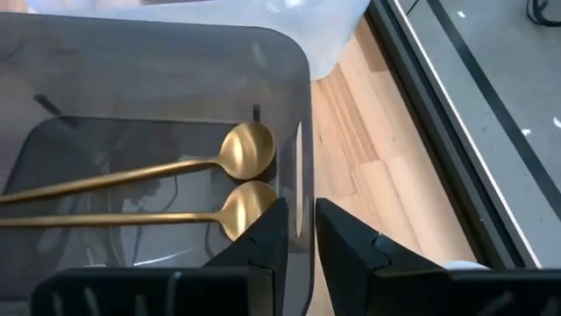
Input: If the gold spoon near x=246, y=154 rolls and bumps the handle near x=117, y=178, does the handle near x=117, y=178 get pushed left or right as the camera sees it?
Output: left
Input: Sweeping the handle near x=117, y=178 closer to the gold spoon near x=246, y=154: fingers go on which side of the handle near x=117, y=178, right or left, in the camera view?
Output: left
